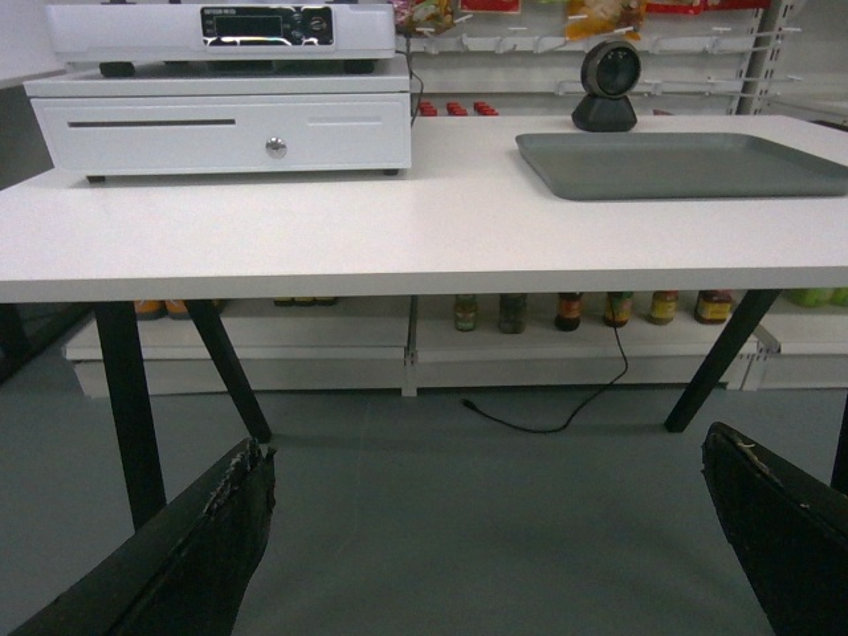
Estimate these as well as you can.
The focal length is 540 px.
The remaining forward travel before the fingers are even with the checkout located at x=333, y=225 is 41.5 cm.
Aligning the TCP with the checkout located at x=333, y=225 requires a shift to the left.
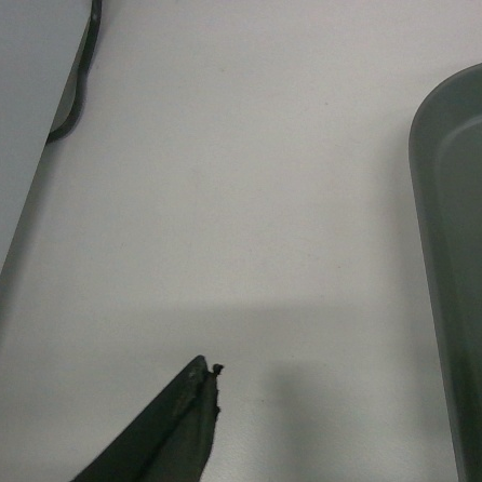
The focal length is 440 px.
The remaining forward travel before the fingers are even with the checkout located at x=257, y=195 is 8.0 cm.
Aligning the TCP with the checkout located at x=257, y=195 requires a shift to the left.
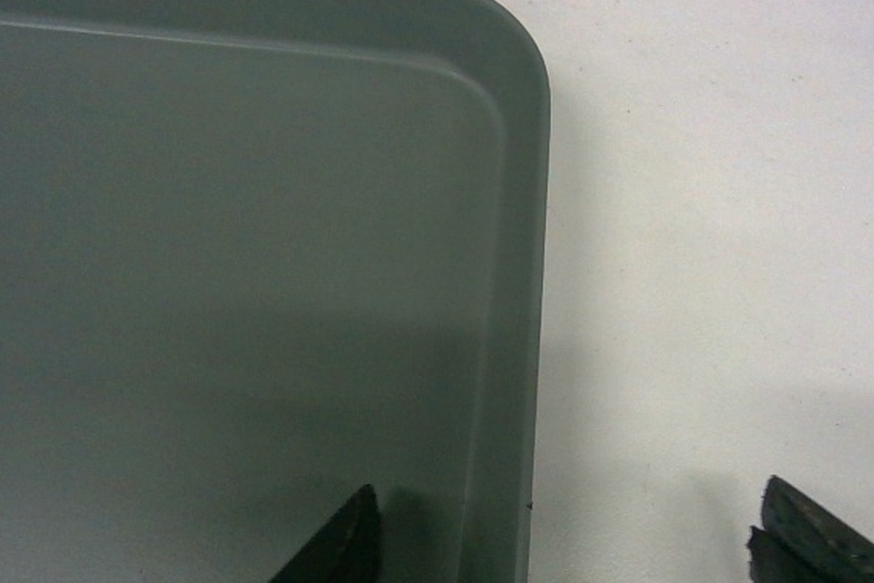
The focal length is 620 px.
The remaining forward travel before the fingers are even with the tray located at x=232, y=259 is 4.1 cm.
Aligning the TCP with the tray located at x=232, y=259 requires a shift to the left.
